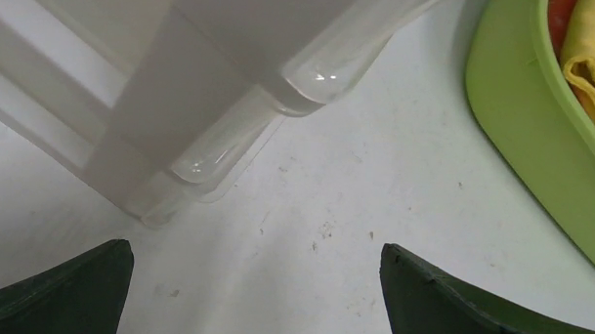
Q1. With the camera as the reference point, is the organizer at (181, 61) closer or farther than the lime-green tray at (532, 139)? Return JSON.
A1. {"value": "closer"}

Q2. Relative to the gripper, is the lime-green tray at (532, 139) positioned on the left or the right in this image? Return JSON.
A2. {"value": "right"}

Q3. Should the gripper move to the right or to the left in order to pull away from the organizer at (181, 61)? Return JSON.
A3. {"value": "right"}

